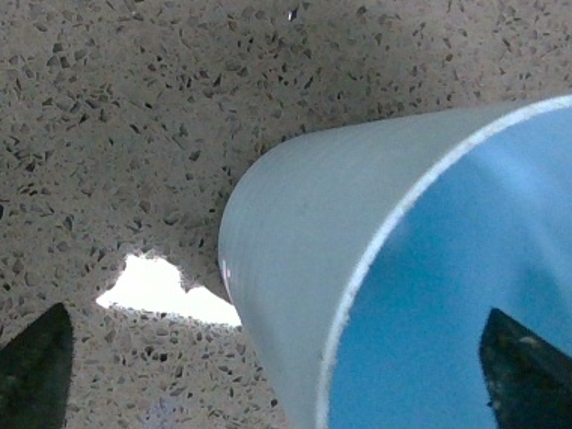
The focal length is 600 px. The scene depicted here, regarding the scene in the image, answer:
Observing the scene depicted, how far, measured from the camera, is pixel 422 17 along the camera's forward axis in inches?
6.67

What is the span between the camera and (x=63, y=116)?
135mm

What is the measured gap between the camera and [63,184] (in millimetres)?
138

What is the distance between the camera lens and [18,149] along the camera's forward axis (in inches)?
5.22

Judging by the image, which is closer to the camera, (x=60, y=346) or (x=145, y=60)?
(x=60, y=346)

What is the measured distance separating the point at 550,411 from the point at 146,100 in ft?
0.34

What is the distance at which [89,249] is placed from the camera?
143 millimetres

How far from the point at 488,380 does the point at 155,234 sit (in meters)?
0.08

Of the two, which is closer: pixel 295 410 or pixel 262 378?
pixel 295 410

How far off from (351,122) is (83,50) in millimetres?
72

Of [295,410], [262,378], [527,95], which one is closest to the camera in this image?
[295,410]

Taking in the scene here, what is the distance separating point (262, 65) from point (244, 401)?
91mm

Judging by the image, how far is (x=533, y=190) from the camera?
129 mm

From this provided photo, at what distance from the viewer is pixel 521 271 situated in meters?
0.14

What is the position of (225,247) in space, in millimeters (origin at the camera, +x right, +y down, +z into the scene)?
(-14, 8, 140)

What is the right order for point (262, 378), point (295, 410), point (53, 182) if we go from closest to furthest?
point (295, 410)
point (53, 182)
point (262, 378)

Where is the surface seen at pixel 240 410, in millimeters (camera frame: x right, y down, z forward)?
(-13, 54, 166)

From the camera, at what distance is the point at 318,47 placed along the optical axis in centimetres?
15.8

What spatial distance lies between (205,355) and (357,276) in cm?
9.4

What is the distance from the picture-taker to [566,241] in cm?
12.7

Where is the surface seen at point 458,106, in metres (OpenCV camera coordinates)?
(0.049, -0.031, 0.179)

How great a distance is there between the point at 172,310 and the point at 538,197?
0.291 ft

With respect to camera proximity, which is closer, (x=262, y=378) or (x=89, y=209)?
(x=89, y=209)
